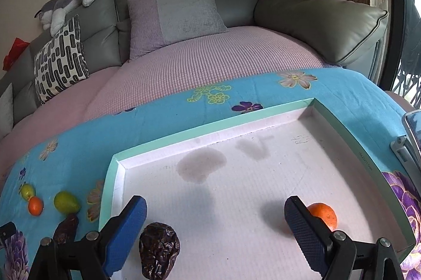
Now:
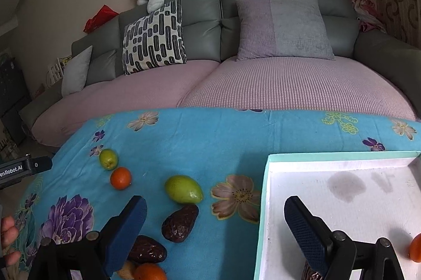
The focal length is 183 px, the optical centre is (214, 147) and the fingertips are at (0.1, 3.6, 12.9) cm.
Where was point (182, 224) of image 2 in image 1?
[62, 232]
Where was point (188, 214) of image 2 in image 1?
[68, 223]
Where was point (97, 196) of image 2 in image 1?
[27, 226]
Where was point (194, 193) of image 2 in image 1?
[70, 204]
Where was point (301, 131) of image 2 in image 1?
[162, 118]
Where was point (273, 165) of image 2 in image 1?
[122, 162]
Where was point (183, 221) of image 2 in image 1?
[63, 229]
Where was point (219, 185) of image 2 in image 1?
[91, 192]
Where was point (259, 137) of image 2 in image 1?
[124, 136]
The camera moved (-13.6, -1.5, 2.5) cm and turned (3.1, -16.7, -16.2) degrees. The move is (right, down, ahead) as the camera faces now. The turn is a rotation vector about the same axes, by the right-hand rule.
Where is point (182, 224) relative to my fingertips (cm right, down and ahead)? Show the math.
Match in image 1: (62, 232)
Lens distortion: too large to triangulate
Depth ≈ 18.3 cm
Right of the camera ≈ -3.5 cm
Down from the camera ≈ 8.3 cm
Offset = (right, down, depth) − fingertips = (-3.5, 8.3, 18.3) − (0.1, 3.6, 12.9) = (-3.6, 4.7, 5.4) cm
Between the fingers? no
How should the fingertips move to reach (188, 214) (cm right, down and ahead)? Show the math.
Match in image 1: (68, 223)
Lens distortion: too large to triangulate
Depth ≈ 20.0 cm
Right of the camera ≈ -3.0 cm
Down from the camera ≈ 7.7 cm
Offset = (right, down, depth) − fingertips = (-3.0, 7.7, 20.0) − (0.1, 3.6, 12.9) = (-3.1, 4.1, 7.1) cm
Between the fingers? no
